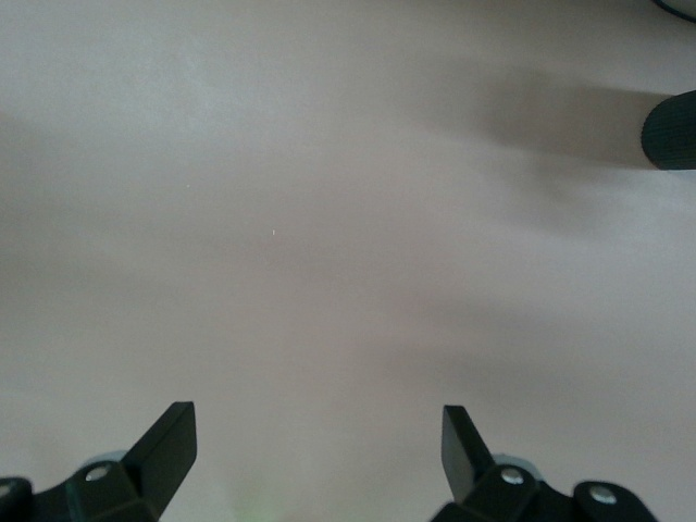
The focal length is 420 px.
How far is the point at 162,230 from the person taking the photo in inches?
22.74

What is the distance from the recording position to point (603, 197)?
1.871 ft

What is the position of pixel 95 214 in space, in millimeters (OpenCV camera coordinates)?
(-351, -66, 573)

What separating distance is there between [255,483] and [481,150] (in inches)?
23.53

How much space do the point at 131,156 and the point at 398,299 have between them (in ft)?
1.352

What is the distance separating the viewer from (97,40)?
0.531 meters

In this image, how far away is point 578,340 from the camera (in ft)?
1.997

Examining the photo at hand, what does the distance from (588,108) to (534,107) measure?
0.072 m

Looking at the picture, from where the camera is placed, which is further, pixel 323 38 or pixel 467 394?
pixel 467 394

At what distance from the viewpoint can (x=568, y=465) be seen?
64.6 centimetres

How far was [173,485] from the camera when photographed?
13.1cm

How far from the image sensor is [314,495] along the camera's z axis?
2.153 feet

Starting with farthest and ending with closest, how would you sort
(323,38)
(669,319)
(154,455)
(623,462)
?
(623,462), (669,319), (323,38), (154,455)

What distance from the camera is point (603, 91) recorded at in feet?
1.786

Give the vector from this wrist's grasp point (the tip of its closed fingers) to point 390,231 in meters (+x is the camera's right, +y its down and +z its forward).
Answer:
(0.066, -0.103, 0.415)

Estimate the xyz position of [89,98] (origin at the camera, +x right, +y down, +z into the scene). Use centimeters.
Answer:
(-34.1, -21.5, 54.4)

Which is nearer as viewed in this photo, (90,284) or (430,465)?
(90,284)

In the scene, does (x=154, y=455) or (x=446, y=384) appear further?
(x=446, y=384)

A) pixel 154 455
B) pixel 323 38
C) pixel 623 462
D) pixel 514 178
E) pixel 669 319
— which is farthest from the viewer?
pixel 623 462

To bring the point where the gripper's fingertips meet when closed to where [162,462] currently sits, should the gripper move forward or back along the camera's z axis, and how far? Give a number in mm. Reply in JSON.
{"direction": "back", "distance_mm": 41}

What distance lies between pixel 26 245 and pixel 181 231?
21.9 cm

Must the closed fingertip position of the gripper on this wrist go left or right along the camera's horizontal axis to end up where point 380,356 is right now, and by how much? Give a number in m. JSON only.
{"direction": "right", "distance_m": 0.053}

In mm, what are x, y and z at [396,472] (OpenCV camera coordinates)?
(71, 325, 649)

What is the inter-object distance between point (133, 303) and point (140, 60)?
12.89 inches

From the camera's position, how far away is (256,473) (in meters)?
0.649

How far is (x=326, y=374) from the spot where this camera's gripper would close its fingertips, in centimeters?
46.7

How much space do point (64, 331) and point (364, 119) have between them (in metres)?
0.523
